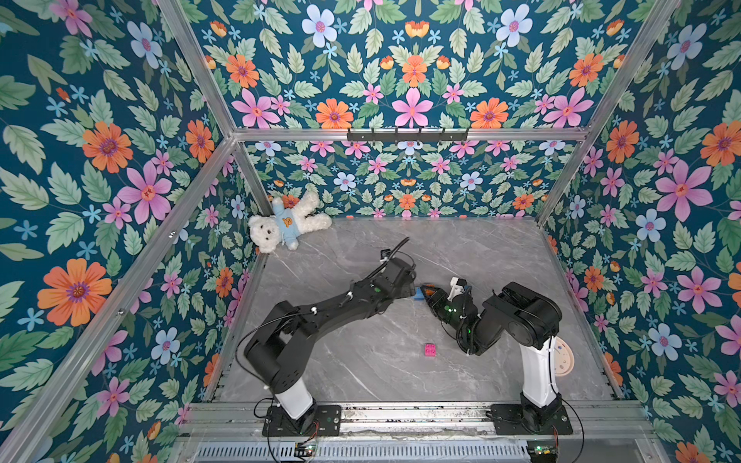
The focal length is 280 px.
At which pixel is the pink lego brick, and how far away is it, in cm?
(431, 349), 85.8 cm
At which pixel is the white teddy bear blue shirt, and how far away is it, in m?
(283, 226), 1.099 m
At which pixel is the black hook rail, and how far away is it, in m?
(418, 137), 0.931 m
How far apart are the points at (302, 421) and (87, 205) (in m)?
0.613
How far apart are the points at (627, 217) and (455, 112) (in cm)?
60.0
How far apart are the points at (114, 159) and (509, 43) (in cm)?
97.7
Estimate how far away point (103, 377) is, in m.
0.557
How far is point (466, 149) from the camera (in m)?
1.017
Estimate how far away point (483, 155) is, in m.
1.037
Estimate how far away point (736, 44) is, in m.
0.561
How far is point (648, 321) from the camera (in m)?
0.763
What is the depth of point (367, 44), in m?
0.756
